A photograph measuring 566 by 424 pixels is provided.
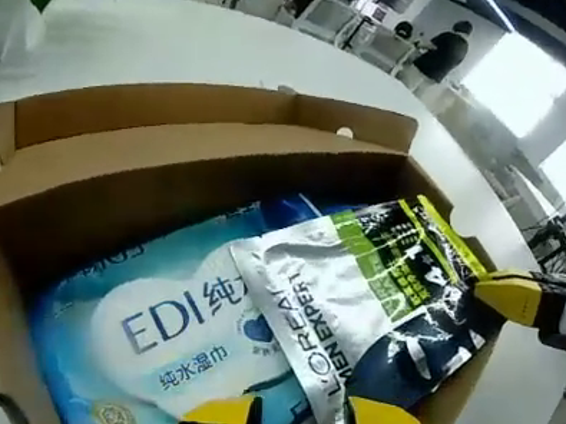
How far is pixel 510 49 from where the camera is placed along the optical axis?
3212mm

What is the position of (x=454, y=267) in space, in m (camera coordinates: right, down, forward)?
(0.117, 0.034, 0.179)

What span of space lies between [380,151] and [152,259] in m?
0.176

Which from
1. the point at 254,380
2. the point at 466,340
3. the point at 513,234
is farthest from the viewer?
the point at 513,234

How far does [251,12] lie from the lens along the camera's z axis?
2398 millimetres

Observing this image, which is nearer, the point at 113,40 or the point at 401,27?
the point at 113,40

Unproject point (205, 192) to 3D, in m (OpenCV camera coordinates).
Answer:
(-0.038, -0.010, 0.144)

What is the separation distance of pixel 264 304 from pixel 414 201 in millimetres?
144

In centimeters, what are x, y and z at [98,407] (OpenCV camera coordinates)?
(-7.5, 7.2, 8.3)

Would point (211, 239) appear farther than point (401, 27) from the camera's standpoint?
No

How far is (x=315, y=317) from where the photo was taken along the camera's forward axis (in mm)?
138

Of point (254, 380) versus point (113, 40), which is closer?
point (254, 380)

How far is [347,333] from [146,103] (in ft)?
0.763

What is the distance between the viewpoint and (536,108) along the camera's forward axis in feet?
9.846

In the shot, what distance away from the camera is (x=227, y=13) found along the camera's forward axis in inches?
27.98

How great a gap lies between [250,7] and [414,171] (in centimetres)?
288.6

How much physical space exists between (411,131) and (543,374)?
443mm

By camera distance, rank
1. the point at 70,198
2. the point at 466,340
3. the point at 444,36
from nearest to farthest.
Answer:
the point at 70,198
the point at 466,340
the point at 444,36

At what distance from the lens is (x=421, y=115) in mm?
841

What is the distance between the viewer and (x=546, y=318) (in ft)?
0.414

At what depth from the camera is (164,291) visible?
5.02 inches

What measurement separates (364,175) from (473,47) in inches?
214.07

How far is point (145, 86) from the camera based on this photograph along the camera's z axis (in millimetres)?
222
